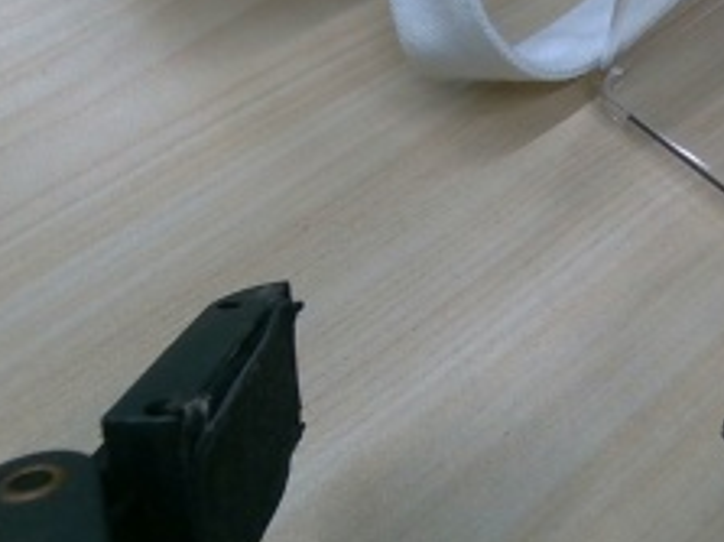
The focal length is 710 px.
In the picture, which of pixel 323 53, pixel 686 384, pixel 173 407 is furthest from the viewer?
pixel 323 53

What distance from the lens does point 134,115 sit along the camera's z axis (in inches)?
7.10

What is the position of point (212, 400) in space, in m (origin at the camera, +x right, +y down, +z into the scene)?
(-0.014, 0.013, 0.071)

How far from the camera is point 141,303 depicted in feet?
0.501

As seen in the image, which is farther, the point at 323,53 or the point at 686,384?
the point at 323,53

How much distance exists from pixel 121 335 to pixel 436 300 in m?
0.063

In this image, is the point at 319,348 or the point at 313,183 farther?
the point at 313,183

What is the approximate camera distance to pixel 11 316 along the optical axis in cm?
15.4

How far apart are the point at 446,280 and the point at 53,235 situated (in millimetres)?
86

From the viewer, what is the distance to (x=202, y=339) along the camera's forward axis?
81mm

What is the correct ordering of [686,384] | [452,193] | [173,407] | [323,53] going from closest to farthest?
[173,407] < [686,384] < [452,193] < [323,53]

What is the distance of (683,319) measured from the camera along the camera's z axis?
0.137m

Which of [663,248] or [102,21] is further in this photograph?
[102,21]

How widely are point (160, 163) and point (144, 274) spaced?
0.030 metres

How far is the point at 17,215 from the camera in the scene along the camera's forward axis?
0.167 meters

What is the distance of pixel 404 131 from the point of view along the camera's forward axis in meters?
0.170

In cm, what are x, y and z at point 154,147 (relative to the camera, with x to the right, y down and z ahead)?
(-4.8, -2.9, 17.5)

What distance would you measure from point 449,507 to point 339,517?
2.0 cm

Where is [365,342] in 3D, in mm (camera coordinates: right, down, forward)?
(1, 14, 143)

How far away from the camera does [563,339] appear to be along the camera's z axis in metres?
0.138

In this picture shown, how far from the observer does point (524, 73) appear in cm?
15.7

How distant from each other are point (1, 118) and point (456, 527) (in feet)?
0.475
